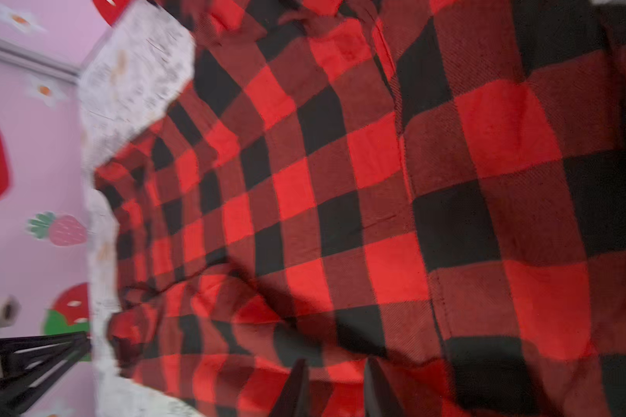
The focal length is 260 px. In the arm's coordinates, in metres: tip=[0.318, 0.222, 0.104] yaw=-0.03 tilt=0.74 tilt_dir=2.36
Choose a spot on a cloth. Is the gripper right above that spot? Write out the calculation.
Cloth: at (416, 182)
Where the gripper would land: (409, 311)
Gap right in the image ≈ 0.009 m
Gap up in the image ≈ 0.075 m
Image right, in the arm's axes = (cos(yaw), sin(yaw)) = (cos(-0.03), sin(-0.03)) = (1.000, -0.030)
Image up, in the arm's axes = (-sin(yaw), cos(yaw)) = (0.030, 1.000)
Move = gap right · image right + gap up · image up = 0.009 · (1.000, -0.030) + 0.075 · (0.030, 1.000) = (0.011, 0.075) m
Goal = tip + move = (0.318, 0.222) + (0.011, 0.075) = (0.329, 0.297) m
Distance to move = √(0.011² + 0.075²) = 0.076 m
Lined up (within 0.02 m)? 0.076 ≥ 0.02, so no
